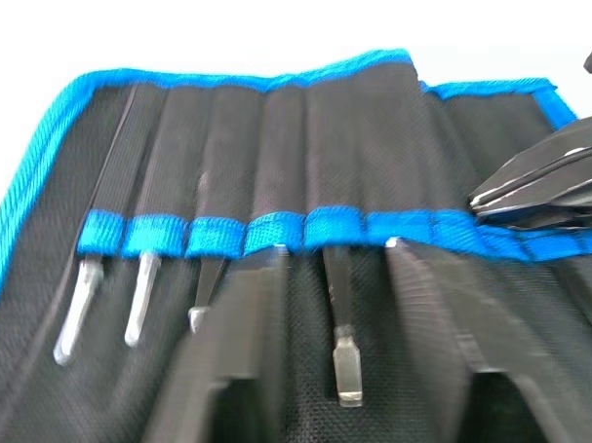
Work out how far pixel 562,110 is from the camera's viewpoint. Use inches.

5.8 inches

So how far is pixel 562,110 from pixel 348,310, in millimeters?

125 millimeters

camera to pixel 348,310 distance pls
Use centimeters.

9.5 centimeters

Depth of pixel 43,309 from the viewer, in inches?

3.9 inches

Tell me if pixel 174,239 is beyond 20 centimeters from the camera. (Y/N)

N

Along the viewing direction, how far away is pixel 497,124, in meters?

0.142 meters

